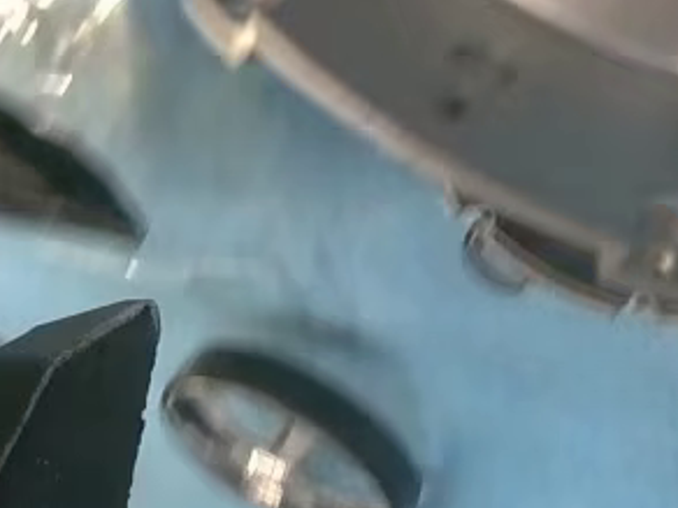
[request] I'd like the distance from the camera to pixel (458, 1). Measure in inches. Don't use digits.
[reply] Four inches
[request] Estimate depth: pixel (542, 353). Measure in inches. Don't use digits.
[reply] Ten inches
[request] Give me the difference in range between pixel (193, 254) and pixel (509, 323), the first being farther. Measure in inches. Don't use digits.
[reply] Three inches
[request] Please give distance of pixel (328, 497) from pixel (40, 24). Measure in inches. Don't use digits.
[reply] Eight inches
